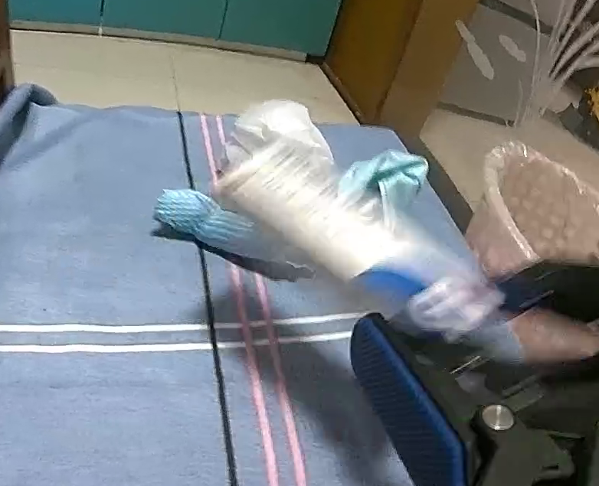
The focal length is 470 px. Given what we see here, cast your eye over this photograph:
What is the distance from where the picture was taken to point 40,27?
126.6 cm

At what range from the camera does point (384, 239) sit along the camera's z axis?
20.3 centimetres

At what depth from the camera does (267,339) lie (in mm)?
270

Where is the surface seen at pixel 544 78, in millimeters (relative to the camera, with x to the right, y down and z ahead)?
(527, -303, 835)

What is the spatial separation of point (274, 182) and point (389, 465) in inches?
6.49

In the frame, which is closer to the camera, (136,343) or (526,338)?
(136,343)

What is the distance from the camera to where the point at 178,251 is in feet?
0.965

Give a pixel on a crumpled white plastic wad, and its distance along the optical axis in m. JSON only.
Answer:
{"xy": [276, 128], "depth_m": 0.324}

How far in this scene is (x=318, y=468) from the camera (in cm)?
22.4

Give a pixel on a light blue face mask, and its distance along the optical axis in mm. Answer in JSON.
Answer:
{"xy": [387, 174], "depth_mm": 324}

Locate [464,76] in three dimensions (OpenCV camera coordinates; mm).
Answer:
(429, -382, 1066)

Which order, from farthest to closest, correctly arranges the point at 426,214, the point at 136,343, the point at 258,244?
the point at 426,214, the point at 258,244, the point at 136,343

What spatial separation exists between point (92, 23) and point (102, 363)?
147.2 cm

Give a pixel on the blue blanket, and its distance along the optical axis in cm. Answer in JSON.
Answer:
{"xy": [100, 384], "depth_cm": 21.4}

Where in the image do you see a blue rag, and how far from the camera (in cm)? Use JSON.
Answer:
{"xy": [215, 223], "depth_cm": 29.5}

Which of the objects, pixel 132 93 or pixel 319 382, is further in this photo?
pixel 132 93

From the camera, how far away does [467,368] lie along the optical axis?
15.1 cm

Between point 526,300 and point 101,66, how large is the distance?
1.365 m

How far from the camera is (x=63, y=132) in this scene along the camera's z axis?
1.095 feet

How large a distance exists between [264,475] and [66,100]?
1143mm

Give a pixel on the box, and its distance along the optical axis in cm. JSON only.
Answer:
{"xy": [322, 223], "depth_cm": 19.7}

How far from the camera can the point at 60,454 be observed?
0.181 metres

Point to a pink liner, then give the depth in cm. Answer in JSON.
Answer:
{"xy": [552, 216], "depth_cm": 51.3}
